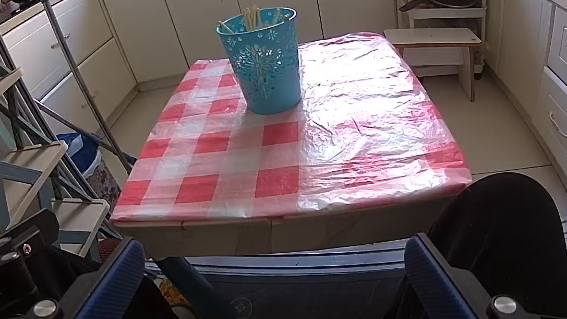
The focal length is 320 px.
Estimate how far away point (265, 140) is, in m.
0.503
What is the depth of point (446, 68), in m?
1.260
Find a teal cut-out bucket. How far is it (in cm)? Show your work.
Position in the image: (265, 54)
Opposite edges: (233, 70), (298, 53)
Size in the image = √((298 - 233)² + (70 - 53)²) = 67 px
Physical size ≈ 11.0 cm
Distance from the camera = focal length · physical size / size in the image = 320 · 11.0 / 67 = 52.5 cm
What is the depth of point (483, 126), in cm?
100.9
